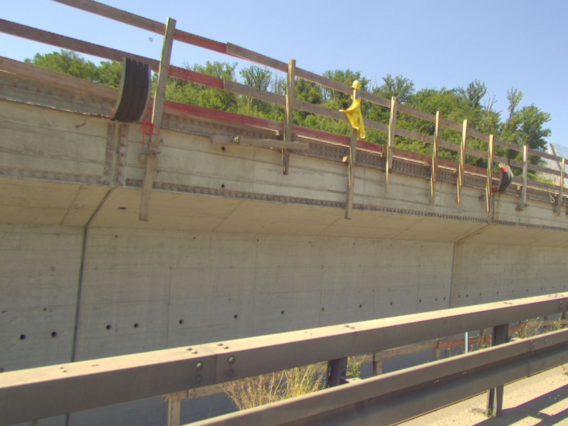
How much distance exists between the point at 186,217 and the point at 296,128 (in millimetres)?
2359

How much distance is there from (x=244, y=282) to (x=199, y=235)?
1256mm

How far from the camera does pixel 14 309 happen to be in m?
6.81

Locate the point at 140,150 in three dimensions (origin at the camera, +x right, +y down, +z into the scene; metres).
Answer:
(-1.96, -0.81, 6.84)

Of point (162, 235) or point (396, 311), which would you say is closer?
point (162, 235)

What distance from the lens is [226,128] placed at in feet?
25.4

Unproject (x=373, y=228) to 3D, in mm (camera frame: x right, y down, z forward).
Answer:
(2044, 352, 10977)

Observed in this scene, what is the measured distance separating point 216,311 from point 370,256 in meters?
4.18

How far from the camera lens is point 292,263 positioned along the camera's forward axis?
9.90 meters

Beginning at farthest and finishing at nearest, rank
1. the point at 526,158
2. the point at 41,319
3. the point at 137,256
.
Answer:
the point at 526,158
the point at 137,256
the point at 41,319

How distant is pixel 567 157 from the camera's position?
610 inches

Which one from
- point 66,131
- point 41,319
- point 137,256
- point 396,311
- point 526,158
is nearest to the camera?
point 66,131

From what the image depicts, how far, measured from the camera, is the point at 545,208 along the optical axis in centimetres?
1497

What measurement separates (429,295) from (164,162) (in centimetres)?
849

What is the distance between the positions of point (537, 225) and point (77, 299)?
43.1ft

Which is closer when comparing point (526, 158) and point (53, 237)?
point (53, 237)

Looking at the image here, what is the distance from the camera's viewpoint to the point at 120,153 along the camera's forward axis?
670 centimetres

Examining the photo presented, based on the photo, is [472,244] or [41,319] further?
[472,244]

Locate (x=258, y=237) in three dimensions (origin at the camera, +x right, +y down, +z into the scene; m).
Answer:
(-0.49, 0.45, 9.37)

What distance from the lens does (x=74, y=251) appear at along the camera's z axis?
24.0 ft

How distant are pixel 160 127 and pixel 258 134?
5.92 ft

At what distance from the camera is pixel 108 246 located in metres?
7.62

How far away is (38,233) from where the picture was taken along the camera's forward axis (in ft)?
23.0
